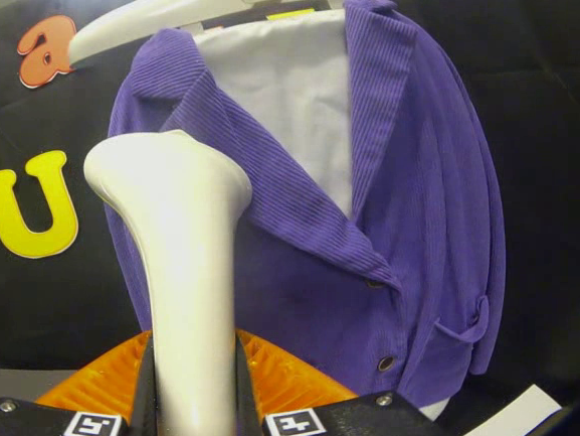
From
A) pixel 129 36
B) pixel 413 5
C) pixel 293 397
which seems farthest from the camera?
pixel 413 5

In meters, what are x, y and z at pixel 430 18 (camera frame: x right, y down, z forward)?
(0.437, -0.575, 0.677)

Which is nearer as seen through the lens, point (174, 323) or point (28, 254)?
point (174, 323)

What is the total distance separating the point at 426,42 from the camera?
24.2cm

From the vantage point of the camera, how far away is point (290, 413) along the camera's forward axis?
0.07 m

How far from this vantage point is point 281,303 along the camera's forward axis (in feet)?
0.91

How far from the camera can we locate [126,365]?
0.318 ft

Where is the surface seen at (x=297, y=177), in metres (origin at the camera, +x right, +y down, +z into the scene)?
(0.006, -0.034, 0.245)

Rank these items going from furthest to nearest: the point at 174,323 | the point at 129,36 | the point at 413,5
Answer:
the point at 413,5 → the point at 129,36 → the point at 174,323

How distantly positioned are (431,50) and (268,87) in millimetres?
160

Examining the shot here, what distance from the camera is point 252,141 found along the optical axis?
23.2 centimetres

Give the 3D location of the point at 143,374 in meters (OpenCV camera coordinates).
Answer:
(-0.045, 0.063, 0.093)

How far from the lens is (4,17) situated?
0.51 m

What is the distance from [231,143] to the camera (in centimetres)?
22.4

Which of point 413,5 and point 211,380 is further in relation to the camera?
point 413,5

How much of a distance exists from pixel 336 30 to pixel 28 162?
0.85 meters

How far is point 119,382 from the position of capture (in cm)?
8.4

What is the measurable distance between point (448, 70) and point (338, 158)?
150mm

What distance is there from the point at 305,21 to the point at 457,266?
0.28 metres

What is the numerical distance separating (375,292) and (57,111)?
2.863 feet

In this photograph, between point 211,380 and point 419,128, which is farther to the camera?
point 419,128

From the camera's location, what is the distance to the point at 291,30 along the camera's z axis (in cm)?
23.1

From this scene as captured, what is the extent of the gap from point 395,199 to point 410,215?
0.02 meters
